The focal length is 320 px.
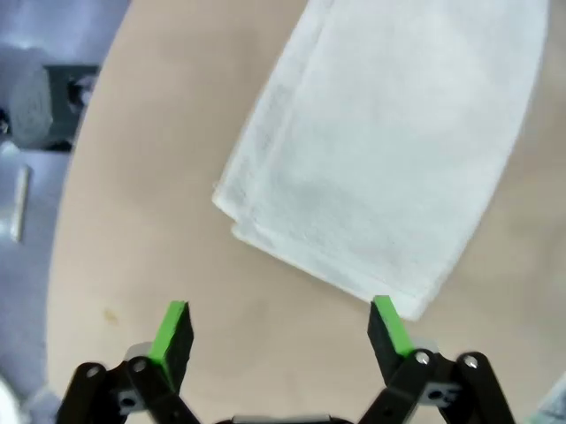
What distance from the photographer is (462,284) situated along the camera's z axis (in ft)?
0.755

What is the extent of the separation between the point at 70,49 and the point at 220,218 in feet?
4.968

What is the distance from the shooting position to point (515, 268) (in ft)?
0.717

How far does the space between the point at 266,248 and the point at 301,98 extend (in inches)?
4.62

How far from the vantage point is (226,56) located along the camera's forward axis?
22.3cm

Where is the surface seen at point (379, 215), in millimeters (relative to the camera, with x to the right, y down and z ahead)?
(72, -1, 230)

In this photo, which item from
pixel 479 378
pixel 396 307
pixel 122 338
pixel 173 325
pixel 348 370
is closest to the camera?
pixel 479 378

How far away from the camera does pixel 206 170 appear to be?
0.806ft

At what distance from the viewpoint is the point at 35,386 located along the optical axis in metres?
1.732

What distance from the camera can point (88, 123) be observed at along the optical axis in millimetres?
257

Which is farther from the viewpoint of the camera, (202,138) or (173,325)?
(202,138)

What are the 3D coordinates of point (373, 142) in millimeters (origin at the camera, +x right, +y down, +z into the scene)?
(65, -54, 219)

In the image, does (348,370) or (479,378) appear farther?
(348,370)

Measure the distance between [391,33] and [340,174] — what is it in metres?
0.114

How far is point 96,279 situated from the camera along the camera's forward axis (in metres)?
0.292

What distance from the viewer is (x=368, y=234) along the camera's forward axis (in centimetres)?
23.5

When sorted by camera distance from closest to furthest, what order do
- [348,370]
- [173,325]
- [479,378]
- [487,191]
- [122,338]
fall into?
[479,378], [173,325], [487,191], [348,370], [122,338]

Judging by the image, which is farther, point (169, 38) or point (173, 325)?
point (169, 38)

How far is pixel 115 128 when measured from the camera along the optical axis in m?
0.253

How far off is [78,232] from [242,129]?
0.670ft

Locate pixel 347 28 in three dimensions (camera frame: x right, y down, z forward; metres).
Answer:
(0.047, -0.137, 0.202)

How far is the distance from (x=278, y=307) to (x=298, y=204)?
89 millimetres

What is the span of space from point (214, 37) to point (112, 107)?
11.1 cm
